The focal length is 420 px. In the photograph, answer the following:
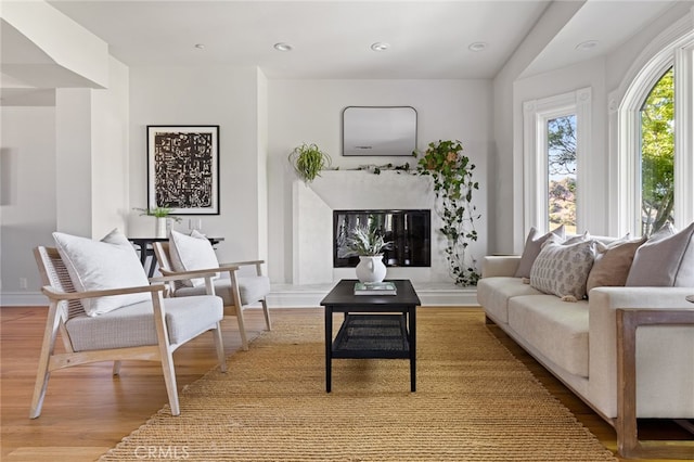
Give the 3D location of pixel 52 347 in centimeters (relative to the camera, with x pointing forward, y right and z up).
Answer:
(194, -136, -54)

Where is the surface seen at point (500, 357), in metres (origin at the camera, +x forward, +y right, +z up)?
(2.73, 1.00, -0.82)

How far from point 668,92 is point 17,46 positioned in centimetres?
501

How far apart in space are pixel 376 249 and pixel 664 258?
5.31ft

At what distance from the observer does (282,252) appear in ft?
17.1

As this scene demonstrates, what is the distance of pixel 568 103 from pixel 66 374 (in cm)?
473

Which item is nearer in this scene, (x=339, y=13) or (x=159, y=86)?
(x=339, y=13)

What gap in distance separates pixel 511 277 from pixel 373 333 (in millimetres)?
1647

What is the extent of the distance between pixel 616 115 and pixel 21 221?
6.23 meters

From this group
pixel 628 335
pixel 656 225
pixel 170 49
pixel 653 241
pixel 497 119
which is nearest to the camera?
pixel 628 335

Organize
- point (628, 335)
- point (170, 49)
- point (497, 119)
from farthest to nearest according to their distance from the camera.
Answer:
point (497, 119), point (170, 49), point (628, 335)

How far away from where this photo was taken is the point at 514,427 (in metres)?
1.78

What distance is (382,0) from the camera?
3.39m

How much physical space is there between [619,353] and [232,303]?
2284 mm

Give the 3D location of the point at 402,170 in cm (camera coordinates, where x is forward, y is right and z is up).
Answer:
(515, 69, 74)

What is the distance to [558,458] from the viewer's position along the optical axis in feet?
5.05

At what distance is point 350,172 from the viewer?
5105mm

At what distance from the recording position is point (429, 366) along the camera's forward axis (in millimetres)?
2574

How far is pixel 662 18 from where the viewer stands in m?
3.03

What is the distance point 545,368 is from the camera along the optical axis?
7.97 ft

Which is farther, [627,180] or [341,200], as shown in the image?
[341,200]

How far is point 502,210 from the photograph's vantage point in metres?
5.00

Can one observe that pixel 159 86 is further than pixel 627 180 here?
Yes
